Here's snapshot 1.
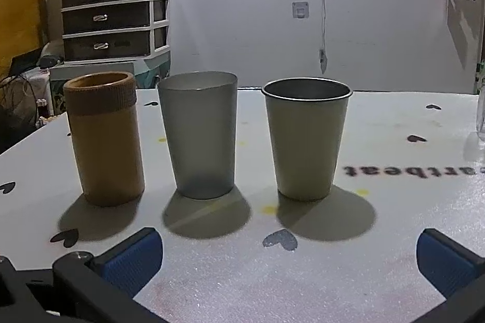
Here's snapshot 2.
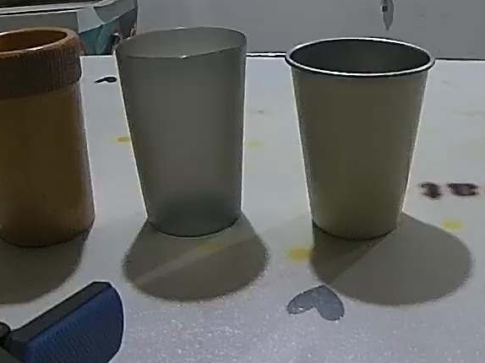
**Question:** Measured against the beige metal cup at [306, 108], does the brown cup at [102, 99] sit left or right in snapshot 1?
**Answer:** Left

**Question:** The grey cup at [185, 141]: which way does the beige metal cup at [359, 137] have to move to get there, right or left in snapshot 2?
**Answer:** Left

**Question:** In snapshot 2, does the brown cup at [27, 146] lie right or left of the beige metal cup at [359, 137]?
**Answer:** Left

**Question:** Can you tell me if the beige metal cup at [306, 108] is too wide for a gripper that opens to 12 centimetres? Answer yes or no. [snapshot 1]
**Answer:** No

